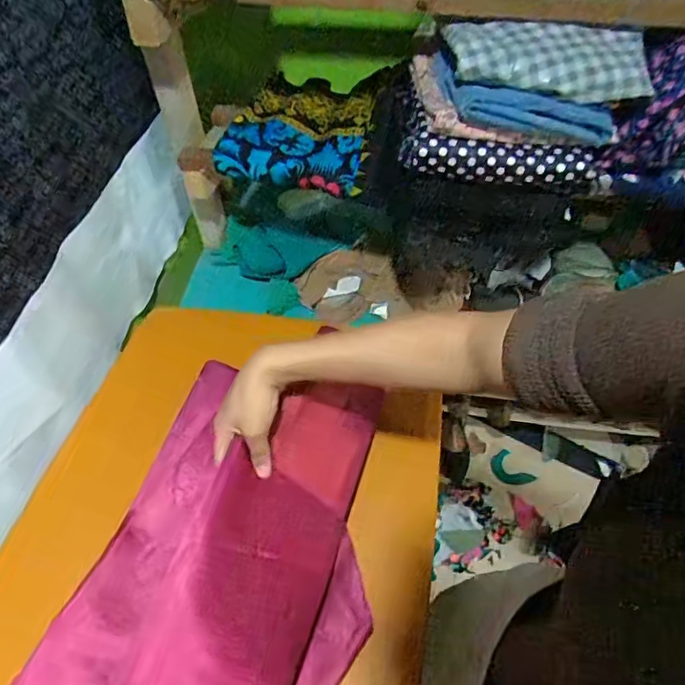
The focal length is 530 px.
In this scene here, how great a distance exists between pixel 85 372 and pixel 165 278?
30.2 centimetres

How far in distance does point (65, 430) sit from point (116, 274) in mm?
282

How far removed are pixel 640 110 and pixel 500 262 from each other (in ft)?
0.989

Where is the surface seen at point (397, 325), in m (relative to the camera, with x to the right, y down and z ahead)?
(0.047, -0.014, 0.452)

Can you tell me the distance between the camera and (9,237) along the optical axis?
612 mm

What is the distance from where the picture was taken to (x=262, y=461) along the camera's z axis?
0.514 metres

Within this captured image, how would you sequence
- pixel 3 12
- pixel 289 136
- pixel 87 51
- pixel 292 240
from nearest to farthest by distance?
pixel 3 12
pixel 87 51
pixel 289 136
pixel 292 240

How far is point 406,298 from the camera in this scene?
0.978 m

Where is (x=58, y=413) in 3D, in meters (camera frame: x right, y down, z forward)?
(-0.419, 0.105, 0.786)

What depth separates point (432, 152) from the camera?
667 mm

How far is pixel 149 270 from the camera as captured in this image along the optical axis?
1.003 m

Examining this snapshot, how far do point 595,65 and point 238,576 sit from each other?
641 mm

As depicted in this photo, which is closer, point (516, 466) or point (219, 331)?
point (219, 331)

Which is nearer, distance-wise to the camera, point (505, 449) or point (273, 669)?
point (273, 669)

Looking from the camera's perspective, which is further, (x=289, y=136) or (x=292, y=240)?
(x=292, y=240)

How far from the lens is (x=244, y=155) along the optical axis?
0.793 m

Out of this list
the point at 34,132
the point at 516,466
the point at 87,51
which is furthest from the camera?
the point at 516,466

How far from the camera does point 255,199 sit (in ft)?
3.580

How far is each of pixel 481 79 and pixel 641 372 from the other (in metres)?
0.425

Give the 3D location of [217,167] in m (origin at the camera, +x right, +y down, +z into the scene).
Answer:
(-0.186, -0.261, 0.794)

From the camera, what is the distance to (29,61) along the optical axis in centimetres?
62.0

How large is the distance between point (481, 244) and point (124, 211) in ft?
1.972

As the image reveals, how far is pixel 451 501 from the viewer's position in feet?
4.338
